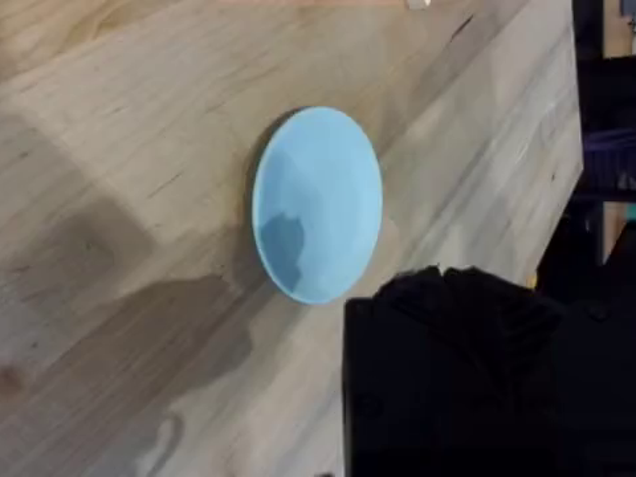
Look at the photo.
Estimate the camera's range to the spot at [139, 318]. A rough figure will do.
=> 0.21 meters.
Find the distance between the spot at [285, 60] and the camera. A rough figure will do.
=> 0.26 meters.
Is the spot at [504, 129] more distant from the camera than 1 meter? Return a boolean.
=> False
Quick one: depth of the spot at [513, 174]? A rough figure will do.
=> 0.54 meters.
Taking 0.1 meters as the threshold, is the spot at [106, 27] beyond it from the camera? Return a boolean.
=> True
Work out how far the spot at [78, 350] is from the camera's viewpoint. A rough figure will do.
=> 0.19 meters.
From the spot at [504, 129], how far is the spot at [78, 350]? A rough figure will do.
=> 0.46 meters.
